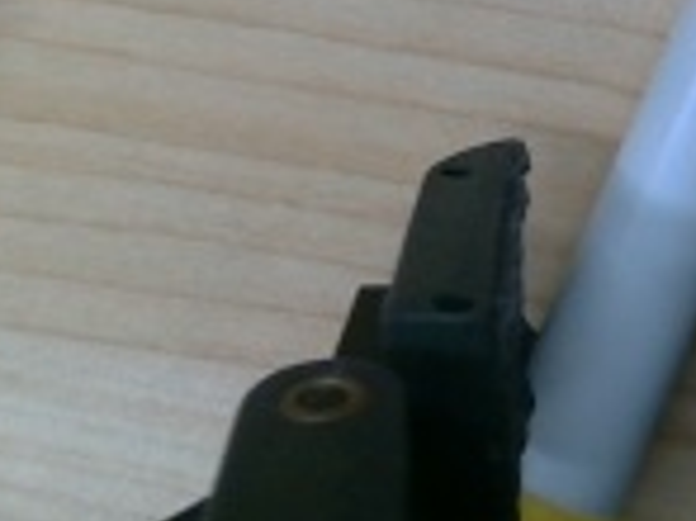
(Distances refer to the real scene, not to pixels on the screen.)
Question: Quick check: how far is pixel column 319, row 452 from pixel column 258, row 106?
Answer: 6.4 cm

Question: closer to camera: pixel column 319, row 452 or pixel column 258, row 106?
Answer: pixel column 319, row 452

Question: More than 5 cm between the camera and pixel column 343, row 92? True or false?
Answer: true

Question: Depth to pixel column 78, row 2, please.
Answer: 12.8 cm

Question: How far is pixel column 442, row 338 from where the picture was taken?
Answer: 7.1 cm

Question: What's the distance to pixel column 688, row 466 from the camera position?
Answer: 10.9 cm

